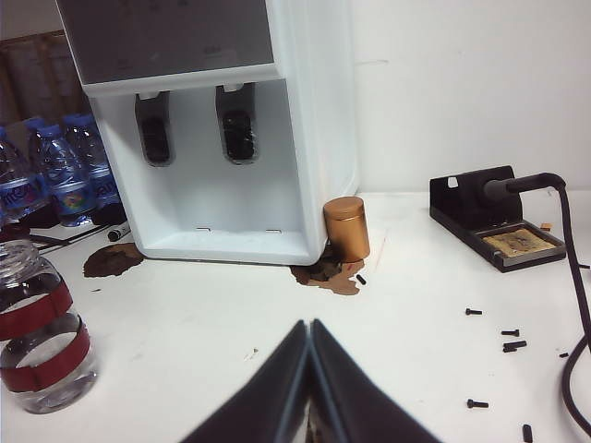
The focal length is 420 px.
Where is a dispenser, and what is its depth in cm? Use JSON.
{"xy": [314, 137], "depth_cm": 44.3}
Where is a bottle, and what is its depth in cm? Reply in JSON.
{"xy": [42, 337], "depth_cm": 31.3}
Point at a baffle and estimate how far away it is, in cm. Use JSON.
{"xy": [153, 130], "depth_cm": 47.2}
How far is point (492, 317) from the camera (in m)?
0.372
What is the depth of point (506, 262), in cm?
42.7
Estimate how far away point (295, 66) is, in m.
0.393
